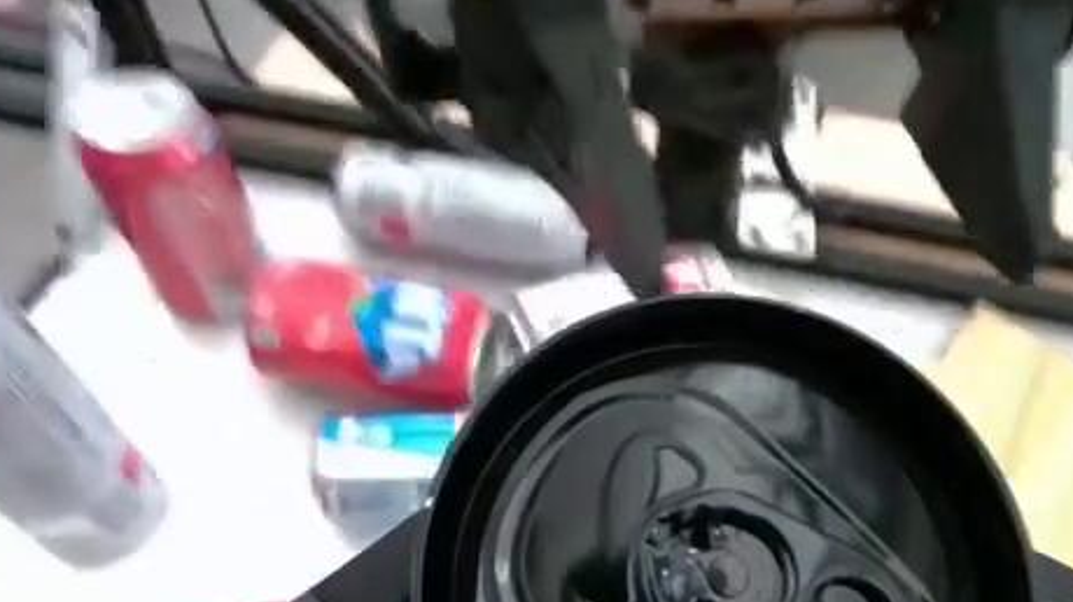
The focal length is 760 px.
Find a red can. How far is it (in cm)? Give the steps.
Position in the image: (155, 159)
Edges: (117, 223), (229, 156)
Apparent size = sqrt((229 - 117)^2 + (223 - 156)^2) = 131 px
Physical size: about 6.5 cm
Distance = focal length * physical size / apparent size = 760 * 6.5 / 131 = 37.7 cm
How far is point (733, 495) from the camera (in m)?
0.077
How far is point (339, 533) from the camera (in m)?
0.377
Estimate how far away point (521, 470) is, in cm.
8.1
